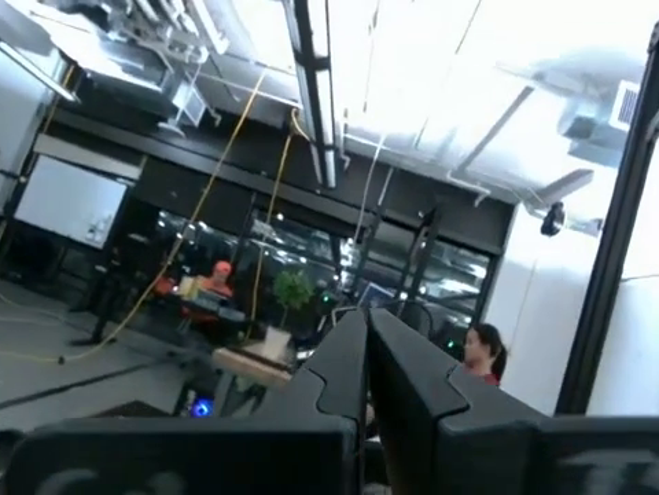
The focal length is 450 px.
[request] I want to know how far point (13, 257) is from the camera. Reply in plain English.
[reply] I'd estimate 488 cm.
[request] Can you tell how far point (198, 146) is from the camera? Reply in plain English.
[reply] Looks like 521 cm.
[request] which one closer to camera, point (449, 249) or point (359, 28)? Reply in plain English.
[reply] Point (359, 28), it seems.
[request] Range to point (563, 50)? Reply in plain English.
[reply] 268 cm or so.
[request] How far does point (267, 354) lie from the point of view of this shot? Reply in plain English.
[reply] About 231 cm from the camera.
